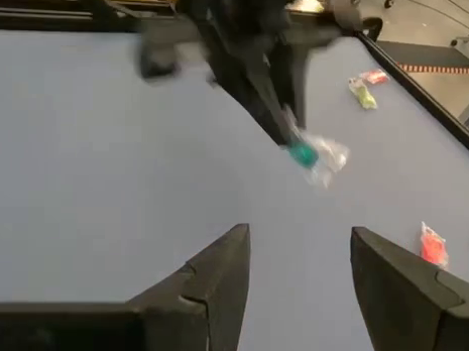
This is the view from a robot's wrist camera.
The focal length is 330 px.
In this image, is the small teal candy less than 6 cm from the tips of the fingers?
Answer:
no
